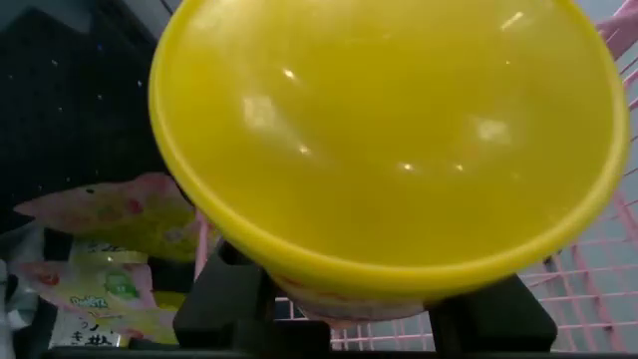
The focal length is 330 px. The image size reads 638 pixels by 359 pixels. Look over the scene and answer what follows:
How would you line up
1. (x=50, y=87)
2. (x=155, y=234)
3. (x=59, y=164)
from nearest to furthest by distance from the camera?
(x=50, y=87), (x=59, y=164), (x=155, y=234)

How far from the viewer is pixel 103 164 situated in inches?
12.51

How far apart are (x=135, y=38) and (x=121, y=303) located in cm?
24.2

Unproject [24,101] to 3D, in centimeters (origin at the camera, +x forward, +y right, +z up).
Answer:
(25.1, -22.4, 6.0)

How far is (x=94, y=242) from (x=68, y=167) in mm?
126

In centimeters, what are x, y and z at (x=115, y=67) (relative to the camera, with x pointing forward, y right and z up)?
(25.9, -16.0, 8.9)

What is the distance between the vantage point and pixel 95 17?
24.2cm

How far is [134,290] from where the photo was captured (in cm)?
29.8

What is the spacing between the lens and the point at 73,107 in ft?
0.871

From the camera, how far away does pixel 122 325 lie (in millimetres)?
372

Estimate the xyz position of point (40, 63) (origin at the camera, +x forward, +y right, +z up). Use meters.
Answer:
(0.233, -0.197, 0.083)

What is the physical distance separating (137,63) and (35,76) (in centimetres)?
6.8

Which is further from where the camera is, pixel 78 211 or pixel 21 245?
pixel 21 245

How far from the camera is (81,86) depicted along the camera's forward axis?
0.255 meters

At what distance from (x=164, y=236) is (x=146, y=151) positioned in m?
0.146

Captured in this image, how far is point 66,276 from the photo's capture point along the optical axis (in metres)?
0.326

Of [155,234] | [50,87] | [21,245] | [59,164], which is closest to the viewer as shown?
[50,87]

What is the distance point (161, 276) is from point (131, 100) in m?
0.303

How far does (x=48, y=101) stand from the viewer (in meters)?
0.255

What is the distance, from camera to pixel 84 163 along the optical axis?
313 mm

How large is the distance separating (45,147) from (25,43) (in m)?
0.107

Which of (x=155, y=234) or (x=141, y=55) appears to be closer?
(x=141, y=55)

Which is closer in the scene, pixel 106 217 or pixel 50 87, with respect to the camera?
pixel 50 87
